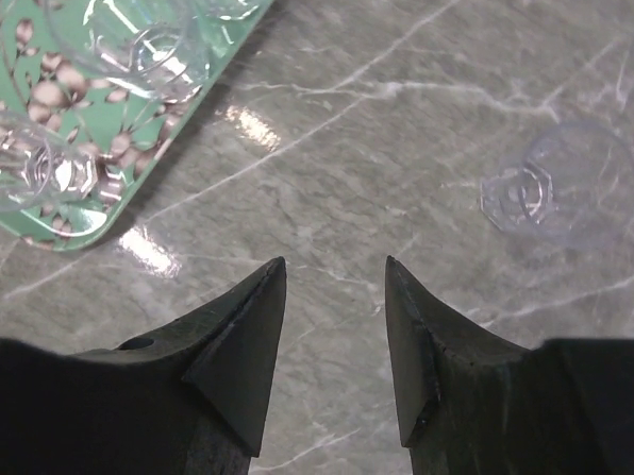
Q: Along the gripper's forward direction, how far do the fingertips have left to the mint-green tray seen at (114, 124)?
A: 0.186 m in the pointing direction.
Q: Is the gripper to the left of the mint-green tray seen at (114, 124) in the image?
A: No.
